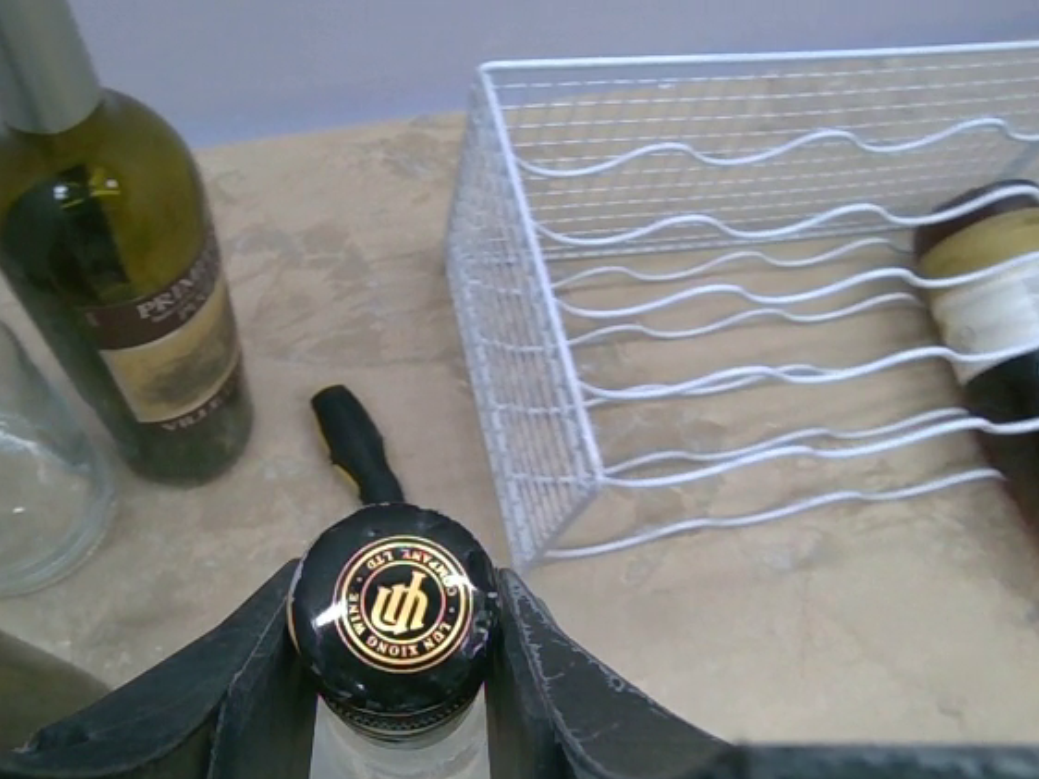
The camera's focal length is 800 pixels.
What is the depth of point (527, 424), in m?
0.36
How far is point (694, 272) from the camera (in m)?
0.50
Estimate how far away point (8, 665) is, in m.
0.23
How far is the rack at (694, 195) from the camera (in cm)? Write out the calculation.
True size ≈ 24.3 cm
Edges: (827, 52), (846, 501)
Size in pixels = √((846 - 827)² + (501 - 52)²) = 449 px
Distance from the camera = focal length × true size / size in pixels = 800 × 24.3 / 449 = 43.3 cm
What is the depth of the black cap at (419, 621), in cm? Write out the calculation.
True size ≈ 3.0 cm
Edges: (289, 621), (496, 621)
Size in pixels = 496 - 289 = 207 px
Distance from the camera = focal length × true size / size in pixels = 800 × 3.0 / 207 = 11.6 cm
